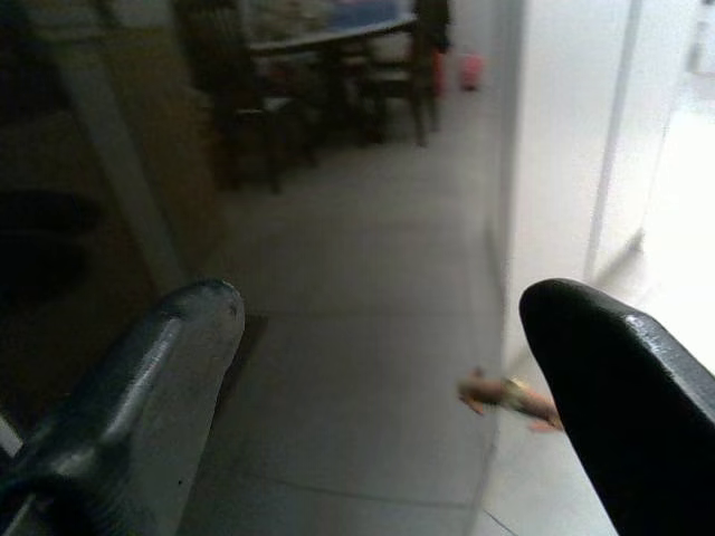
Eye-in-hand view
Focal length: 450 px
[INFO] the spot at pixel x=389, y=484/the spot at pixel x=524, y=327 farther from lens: spot at pixel x=389, y=484
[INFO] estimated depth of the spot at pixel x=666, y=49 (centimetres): 94.8
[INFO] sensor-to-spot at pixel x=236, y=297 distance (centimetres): 10.0
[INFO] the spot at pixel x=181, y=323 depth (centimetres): 7.4
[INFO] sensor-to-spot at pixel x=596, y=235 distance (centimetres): 99.8
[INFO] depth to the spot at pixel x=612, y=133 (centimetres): 91.0
